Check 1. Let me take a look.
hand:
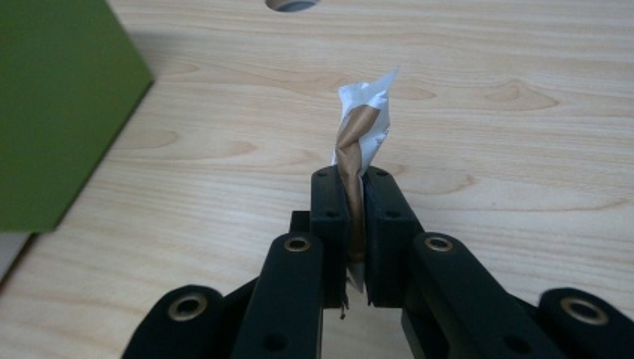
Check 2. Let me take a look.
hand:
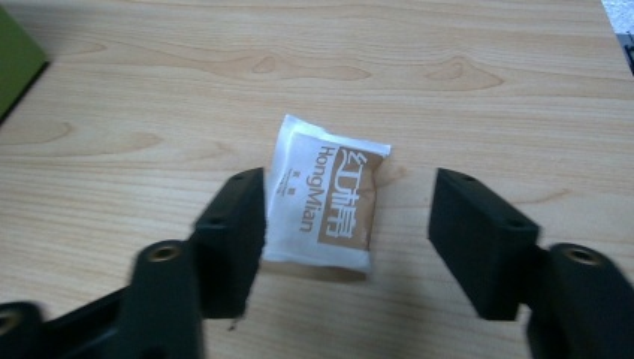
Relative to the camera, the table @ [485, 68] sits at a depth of 16.9 cm.
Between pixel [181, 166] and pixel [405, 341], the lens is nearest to pixel [405, 341].
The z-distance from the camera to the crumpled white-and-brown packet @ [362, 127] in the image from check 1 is 9.4 cm.
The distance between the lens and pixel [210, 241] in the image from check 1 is 15.5 cm.
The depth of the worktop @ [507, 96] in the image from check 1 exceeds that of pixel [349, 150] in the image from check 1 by 9.2 cm.
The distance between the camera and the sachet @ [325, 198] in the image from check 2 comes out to 12.4 cm.
